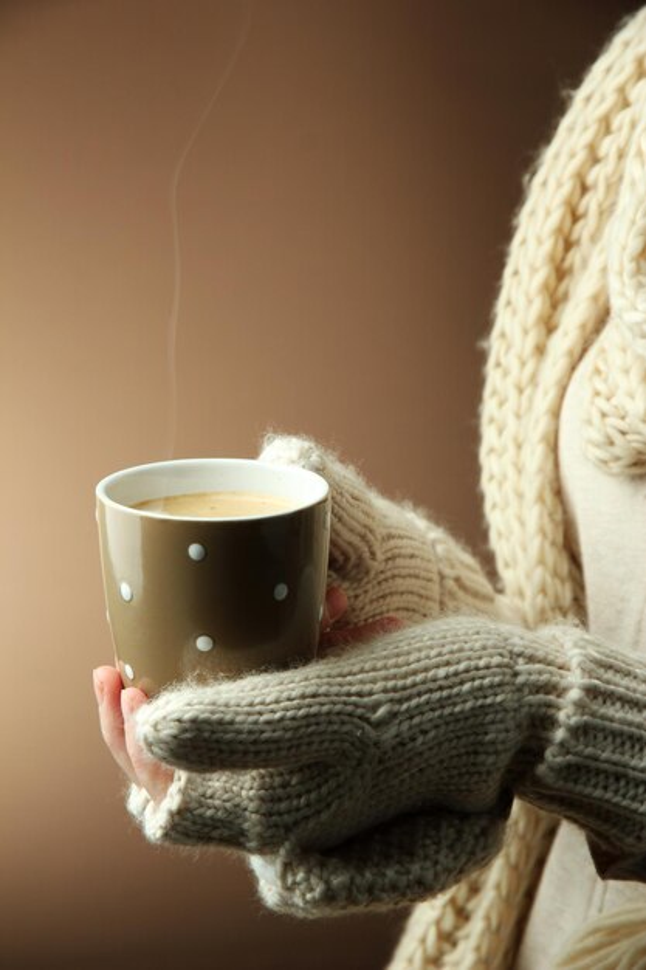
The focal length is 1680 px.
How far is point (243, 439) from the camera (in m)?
0.971
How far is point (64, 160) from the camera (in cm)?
87.2
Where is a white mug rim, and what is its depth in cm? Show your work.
Position in the image: (213, 464)
Opposite edges: (95, 488), (327, 485)
Size in pixels = sqrt((327 - 95)^2 + (488 - 485)^2) = 232 px
Actual size: about 8.5 cm
Depth = focal length * actual size / size in pixels = 1680 * 8.5 / 232 = 61.6 cm
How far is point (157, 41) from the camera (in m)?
0.870
